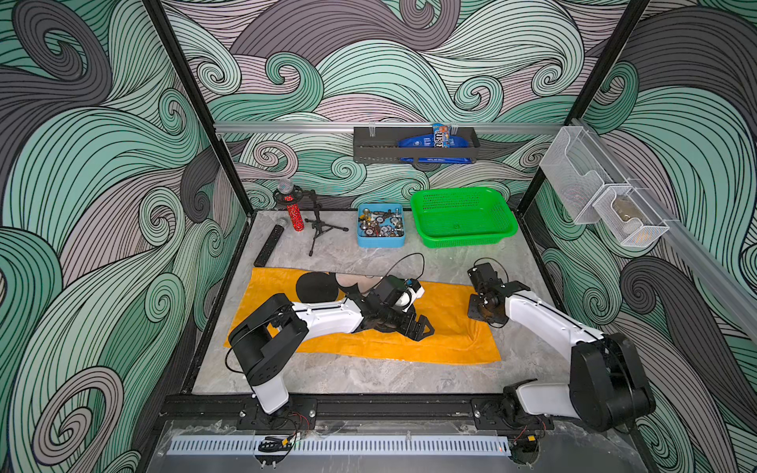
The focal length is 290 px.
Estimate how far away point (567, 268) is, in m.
0.998
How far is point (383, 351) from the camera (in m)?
0.848
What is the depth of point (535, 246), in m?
1.180
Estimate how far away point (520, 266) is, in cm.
106.0
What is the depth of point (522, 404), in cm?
63.0
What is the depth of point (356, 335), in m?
0.876
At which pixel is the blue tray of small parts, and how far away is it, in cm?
(382, 225), 117.6 cm
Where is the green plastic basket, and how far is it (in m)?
(479, 217), 1.205 m
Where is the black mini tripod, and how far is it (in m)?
(319, 226), 1.093 m
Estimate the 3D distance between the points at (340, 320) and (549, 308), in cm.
40.3
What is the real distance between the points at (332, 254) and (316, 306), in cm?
55.3
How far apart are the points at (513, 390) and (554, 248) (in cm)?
62.1
